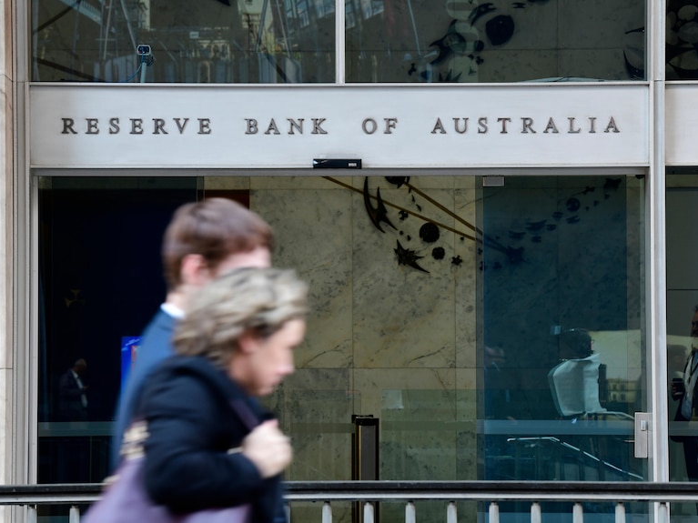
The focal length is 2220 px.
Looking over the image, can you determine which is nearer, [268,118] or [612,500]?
[612,500]

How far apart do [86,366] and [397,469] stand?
10.2 feet

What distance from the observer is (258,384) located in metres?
3.92

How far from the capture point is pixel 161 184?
47.6ft

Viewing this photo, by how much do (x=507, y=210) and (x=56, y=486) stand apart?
5.82 m

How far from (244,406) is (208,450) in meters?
0.16

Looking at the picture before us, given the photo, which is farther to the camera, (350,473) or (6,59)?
(350,473)

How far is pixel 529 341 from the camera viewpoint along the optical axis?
49.2 ft

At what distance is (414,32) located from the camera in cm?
1459

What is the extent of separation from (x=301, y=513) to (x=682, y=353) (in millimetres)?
3647

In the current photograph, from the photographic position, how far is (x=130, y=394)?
408 cm

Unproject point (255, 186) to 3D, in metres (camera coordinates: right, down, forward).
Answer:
(-0.69, -0.55, 16.35)

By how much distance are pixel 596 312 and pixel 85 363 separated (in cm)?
341

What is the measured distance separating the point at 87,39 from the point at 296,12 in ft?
4.54

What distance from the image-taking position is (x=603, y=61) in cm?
1445

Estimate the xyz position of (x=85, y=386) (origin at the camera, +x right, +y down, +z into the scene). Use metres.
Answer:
(-1.74, 0.82, 14.67)

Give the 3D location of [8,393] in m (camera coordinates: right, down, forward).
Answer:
(-2.12, 0.82, 13.82)

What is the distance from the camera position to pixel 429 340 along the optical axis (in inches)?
699

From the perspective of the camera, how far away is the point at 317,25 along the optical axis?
47.9 feet

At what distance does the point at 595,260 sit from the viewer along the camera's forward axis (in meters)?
14.8

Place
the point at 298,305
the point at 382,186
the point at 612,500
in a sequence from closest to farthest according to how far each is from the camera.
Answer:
the point at 298,305
the point at 612,500
the point at 382,186

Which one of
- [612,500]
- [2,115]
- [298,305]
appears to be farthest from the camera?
[2,115]

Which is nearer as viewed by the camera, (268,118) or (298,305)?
(298,305)
